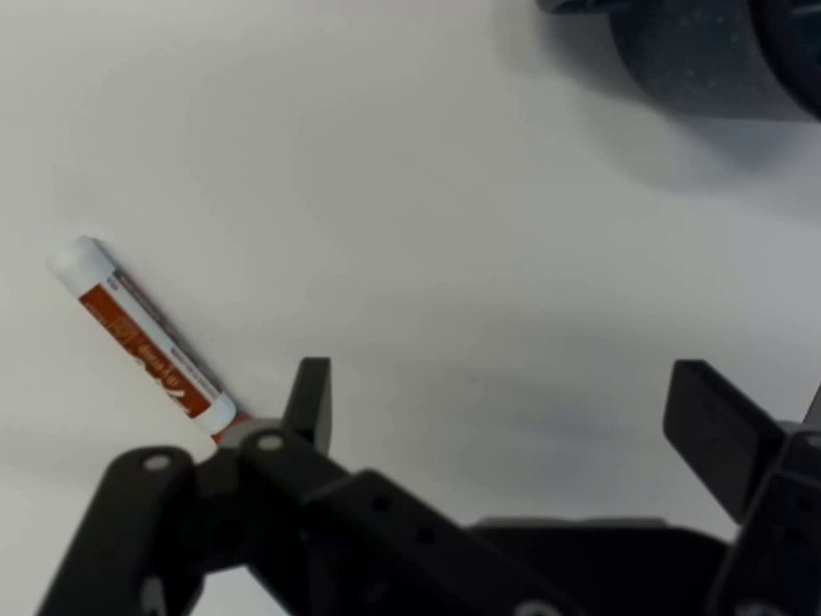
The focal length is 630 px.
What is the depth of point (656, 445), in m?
0.30
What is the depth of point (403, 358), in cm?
27.2
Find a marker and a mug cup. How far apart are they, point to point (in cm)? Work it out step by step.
Marker: at (148, 337), depth ≈ 24.9 cm
Mug cup: at (717, 63), depth ≈ 17.8 cm
Difference across the image ≈ 20.4 cm
Depth difference = 24.9 − 17.8 = 7.1 cm
Total distance = √(difference across the image² + depth difference²) = √(20.4² + 7.1²) = 21.6 cm
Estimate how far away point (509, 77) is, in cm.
23.8
